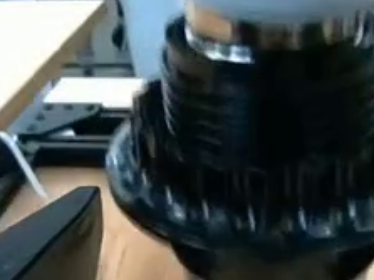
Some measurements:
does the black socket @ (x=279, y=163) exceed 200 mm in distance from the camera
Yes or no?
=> no
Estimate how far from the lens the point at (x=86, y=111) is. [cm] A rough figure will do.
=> Approximately 51 cm.
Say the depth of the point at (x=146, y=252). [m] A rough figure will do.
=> Roughly 0.37 m from the viewpoint.
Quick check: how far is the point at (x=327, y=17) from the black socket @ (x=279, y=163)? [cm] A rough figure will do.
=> My estimate is 2 cm.
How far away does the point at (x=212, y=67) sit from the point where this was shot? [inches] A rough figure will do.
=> Estimated at 3 in.
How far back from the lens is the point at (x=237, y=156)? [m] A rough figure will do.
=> The camera is 0.07 m from the point at (x=237, y=156).
